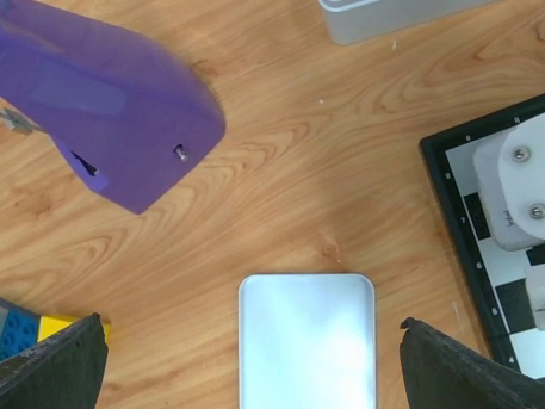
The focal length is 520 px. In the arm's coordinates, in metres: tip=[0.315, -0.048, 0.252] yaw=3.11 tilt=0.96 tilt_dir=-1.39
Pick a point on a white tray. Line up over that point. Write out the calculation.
White tray: pixel (305, 316)
Going straight down, the gripper lands at: (345, 306)
Gap right in the image ~ -0.029 m
Gap up in the image ~ -0.008 m
Image right, in the arm's axes = (cos(yaw), sin(yaw)) = (cos(3.11), sin(3.11)) = (-1.000, 0.032)
Image up, in the arm's axes = (-sin(yaw), cos(yaw)) = (-0.032, -1.000)
Move = gap right * image right + gap up * image up = -0.029 * (-1.000, 0.032) + (-0.008) * (-0.032, -1.000) = (0.029, 0.007) m
Target = tip + move = (0.315, -0.048) + (0.029, 0.007) = (0.344, -0.041) m
Length of the move = sqrt(0.029**2 + 0.007**2) = 0.030 m
Already lined up (within 0.02 m)? 0.030 >= 0.02, so no
